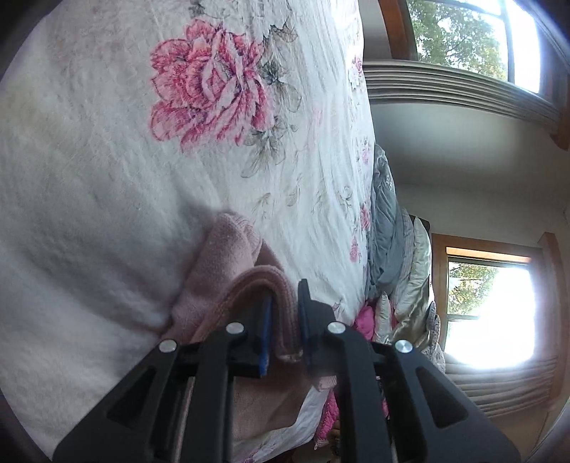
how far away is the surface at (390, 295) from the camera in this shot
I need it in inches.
approx. 41.9in
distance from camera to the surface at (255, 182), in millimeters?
approx. 192mm
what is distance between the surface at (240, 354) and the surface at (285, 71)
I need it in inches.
approx. 9.5in
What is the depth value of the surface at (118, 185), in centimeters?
approx. 8.1cm
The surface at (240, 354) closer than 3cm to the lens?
no
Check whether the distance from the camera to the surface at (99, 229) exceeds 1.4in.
yes
